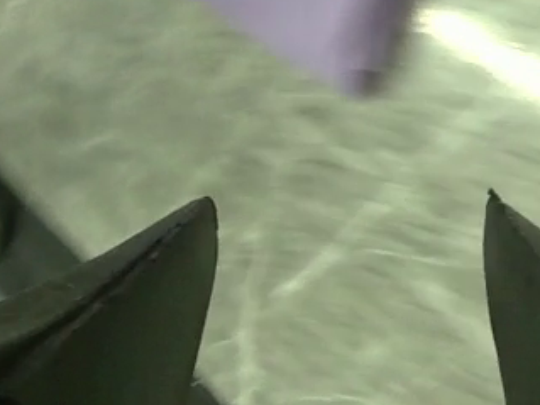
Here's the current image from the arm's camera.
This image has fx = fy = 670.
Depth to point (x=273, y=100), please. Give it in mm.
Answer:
336 millimetres
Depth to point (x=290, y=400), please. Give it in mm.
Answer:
397 millimetres
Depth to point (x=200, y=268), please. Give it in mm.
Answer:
142 millimetres
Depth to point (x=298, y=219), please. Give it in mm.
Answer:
347 millimetres
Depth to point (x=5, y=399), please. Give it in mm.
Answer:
73 millimetres
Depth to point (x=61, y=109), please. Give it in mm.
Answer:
482 millimetres
